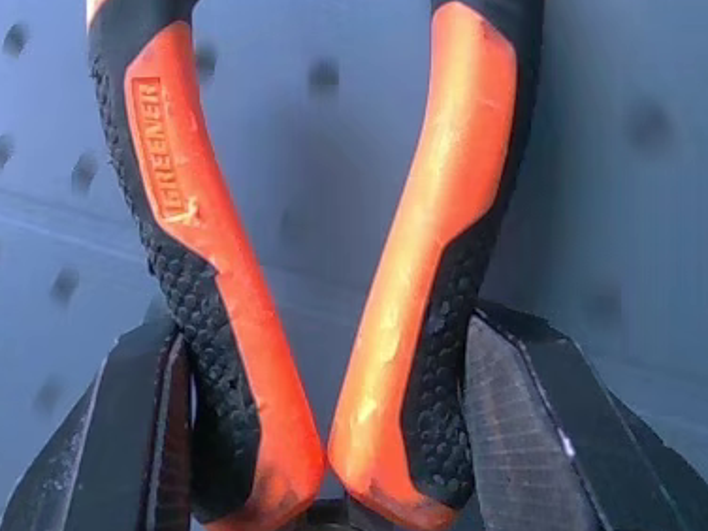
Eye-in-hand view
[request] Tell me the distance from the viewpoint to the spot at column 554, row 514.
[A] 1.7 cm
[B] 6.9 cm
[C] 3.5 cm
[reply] [B] 6.9 cm
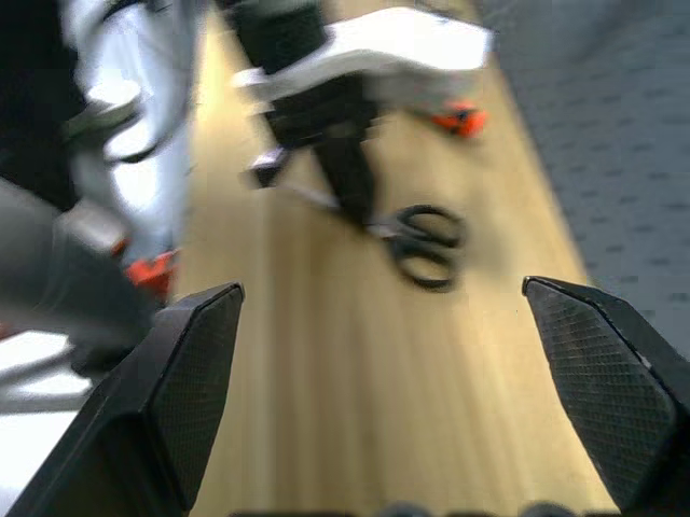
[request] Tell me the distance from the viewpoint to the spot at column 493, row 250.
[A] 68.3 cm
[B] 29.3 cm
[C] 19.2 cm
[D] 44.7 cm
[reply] [B] 29.3 cm
